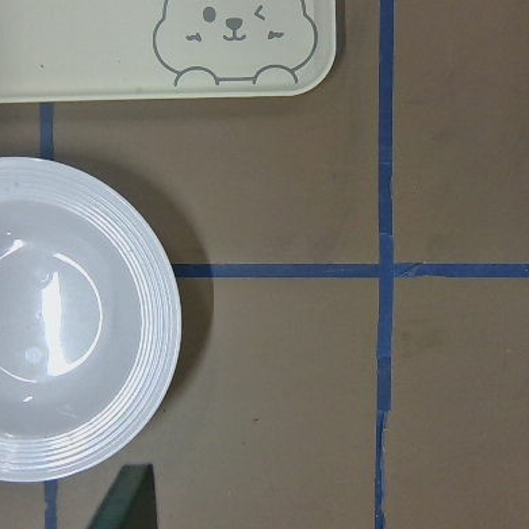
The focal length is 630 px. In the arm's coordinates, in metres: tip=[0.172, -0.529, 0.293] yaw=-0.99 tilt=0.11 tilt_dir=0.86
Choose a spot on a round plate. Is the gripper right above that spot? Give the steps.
Round plate: at (20, 328)
Spot straight below the gripper: (327, 333)
Error right in the image ~ -0.220 m
Error up in the image ~ 0.007 m
Image right, in the arm's axes = (cos(yaw), sin(yaw)) = (cos(-0.99), sin(-0.99)) = (0.549, -0.836)
Image up, in the arm's axes = (-sin(yaw), cos(yaw)) = (0.836, 0.549)
Move = error right * image right + error up * image up = -0.220 * (0.549, -0.836) + 0.007 * (0.836, 0.549) = (-0.115, 0.188) m
Goal = tip + move = (0.172, -0.529) + (-0.115, 0.188) = (0.057, -0.341) m
Distance to move = sqrt((-0.115)**2 + 0.188**2) = 0.220 m
Lined up (within 0.02 m)? 0.220 >= 0.02, so no
